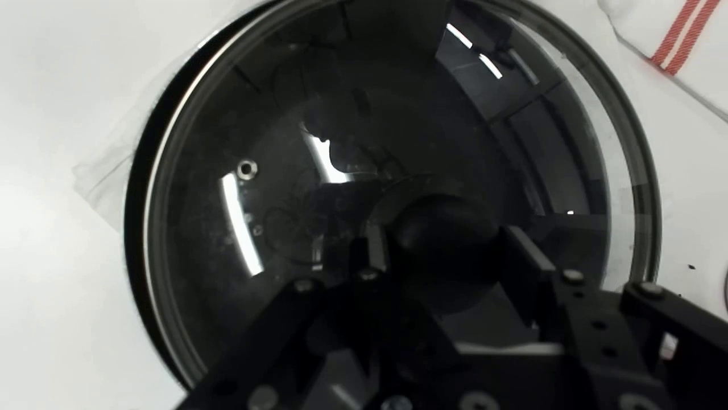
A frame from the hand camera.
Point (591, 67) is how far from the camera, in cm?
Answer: approx. 21.2 cm
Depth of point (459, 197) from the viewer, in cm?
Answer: approx. 16.7 cm
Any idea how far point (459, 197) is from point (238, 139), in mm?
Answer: approx. 109 mm
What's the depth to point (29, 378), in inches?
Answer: approx. 12.0 in
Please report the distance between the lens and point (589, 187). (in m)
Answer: approx. 0.222 m
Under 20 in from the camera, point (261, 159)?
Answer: yep
